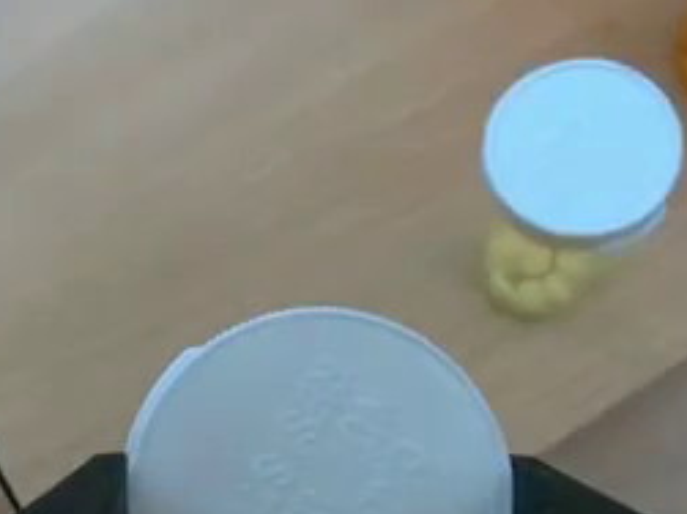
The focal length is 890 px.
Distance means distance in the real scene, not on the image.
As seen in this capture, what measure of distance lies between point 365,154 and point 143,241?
0.175 feet

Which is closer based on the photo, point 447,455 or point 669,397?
point 447,455

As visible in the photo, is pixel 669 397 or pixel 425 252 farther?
pixel 669 397

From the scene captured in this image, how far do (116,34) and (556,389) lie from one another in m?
0.13

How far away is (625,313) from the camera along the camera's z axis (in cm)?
18.7

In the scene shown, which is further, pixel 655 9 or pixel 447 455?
pixel 655 9

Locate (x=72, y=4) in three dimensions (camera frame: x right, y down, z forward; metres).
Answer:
(-0.067, -0.062, 0.218)

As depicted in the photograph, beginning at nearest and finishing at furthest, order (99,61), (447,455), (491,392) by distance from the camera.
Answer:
1. (447,455)
2. (491,392)
3. (99,61)

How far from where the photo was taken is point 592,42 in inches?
7.98

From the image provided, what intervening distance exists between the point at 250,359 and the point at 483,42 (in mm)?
124

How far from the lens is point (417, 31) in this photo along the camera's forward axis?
20.7cm

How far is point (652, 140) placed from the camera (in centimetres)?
13.1

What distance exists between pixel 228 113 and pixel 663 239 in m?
0.10

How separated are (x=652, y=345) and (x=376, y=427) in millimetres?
100

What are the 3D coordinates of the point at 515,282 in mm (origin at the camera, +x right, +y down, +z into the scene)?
(34, 6, 185)

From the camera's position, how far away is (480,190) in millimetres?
196

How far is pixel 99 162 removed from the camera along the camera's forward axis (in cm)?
20.6

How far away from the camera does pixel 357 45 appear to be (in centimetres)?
20.8

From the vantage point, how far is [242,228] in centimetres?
19.9

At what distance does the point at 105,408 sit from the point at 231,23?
95 mm

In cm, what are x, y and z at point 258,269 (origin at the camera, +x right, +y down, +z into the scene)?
(-1.9, 0.3, 19.6)

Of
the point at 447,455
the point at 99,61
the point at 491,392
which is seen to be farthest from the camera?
the point at 99,61

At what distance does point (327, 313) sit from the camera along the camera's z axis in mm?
105
